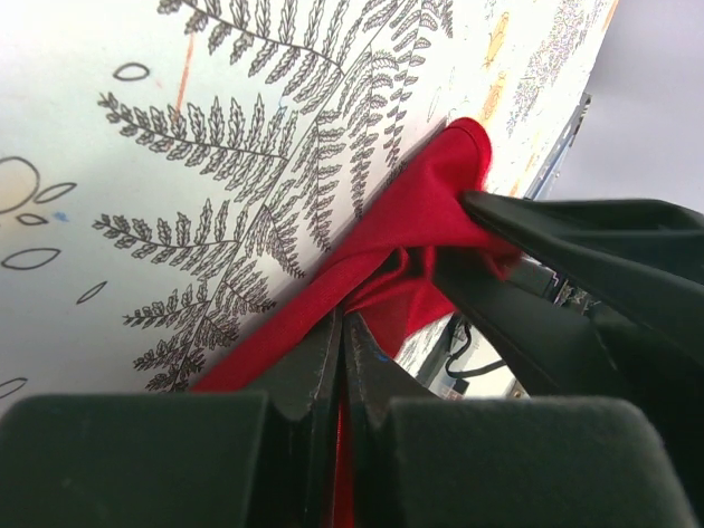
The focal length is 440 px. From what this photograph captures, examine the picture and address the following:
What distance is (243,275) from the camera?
103 millimetres

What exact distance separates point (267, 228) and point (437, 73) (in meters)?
0.085

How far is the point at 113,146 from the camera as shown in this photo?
0.205 ft

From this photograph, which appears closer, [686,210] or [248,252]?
[248,252]

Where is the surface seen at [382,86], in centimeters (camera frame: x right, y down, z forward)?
(0.8, -4.9, 12.0)

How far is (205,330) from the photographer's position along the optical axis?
0.328 feet

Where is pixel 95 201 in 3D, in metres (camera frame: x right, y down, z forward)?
(-0.038, -0.009, 0.064)

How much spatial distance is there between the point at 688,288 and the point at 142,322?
0.135 m

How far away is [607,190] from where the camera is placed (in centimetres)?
68.6

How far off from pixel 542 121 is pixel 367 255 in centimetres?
30.2

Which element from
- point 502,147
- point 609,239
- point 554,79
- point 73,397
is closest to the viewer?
point 73,397

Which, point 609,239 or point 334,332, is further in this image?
point 609,239

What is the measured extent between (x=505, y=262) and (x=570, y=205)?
1.26 inches

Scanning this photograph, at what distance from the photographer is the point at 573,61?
14.66 inches

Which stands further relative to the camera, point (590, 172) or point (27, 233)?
point (590, 172)

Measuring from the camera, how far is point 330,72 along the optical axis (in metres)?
0.098

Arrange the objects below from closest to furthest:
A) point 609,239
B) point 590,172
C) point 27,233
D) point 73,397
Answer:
point 73,397 → point 27,233 → point 609,239 → point 590,172

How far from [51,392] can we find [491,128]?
0.750 ft

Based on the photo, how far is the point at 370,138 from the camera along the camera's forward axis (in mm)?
127

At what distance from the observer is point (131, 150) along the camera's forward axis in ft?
0.213

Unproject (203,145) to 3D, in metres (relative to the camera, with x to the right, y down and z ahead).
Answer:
(-0.026, -0.021, 0.076)

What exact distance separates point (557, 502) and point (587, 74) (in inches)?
22.33

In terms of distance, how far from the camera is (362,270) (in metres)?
0.133
